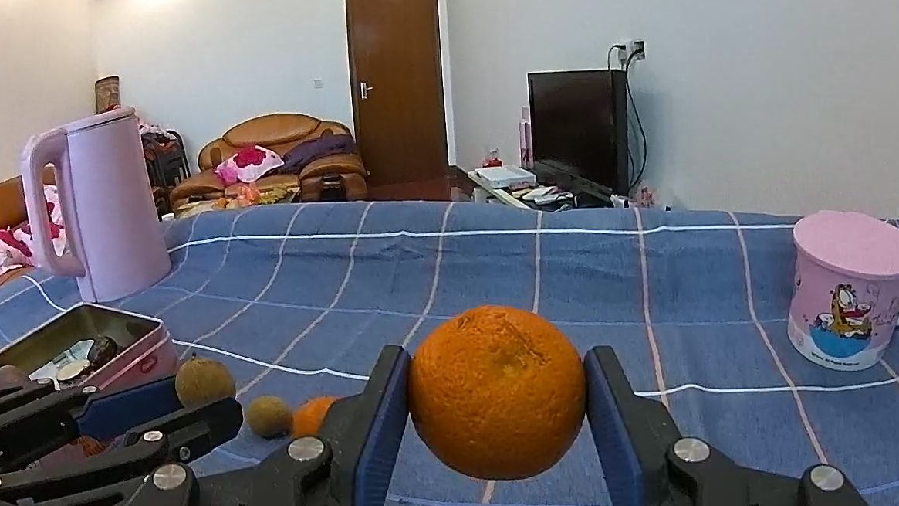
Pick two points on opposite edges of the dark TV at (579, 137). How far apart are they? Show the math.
Physical span ≈ 46.9 cm
Endpoints: (576, 70), (582, 191)
Span in pixels = √((582 - 576)² + (191 - 70)²) = 121 px
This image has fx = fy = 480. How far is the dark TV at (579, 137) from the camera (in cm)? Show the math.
Depth = focal length × physical span / span in pixels = 480 × 46.9 / 121 = 186.0 cm
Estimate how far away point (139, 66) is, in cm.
328.9
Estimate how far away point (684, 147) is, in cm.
143.9
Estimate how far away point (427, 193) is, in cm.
399.0
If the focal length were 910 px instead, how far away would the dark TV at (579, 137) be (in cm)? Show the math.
Depth = focal length × physical span / span in pixels = 910 × 46.9 / 121 = 352.7 cm
